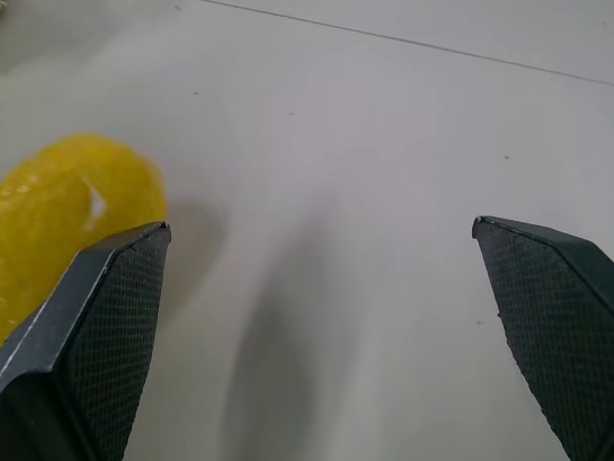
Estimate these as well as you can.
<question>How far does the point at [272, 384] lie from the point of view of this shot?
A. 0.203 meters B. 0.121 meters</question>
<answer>B</answer>
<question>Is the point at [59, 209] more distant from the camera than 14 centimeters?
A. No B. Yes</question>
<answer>A</answer>
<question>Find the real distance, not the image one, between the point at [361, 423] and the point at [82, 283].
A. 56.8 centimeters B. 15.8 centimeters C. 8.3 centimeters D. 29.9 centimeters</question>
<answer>C</answer>
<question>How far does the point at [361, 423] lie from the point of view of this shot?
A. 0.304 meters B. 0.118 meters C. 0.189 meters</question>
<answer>B</answer>
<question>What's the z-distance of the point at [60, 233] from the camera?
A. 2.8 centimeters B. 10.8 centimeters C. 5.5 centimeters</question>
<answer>B</answer>
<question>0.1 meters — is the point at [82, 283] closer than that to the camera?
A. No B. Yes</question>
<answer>B</answer>
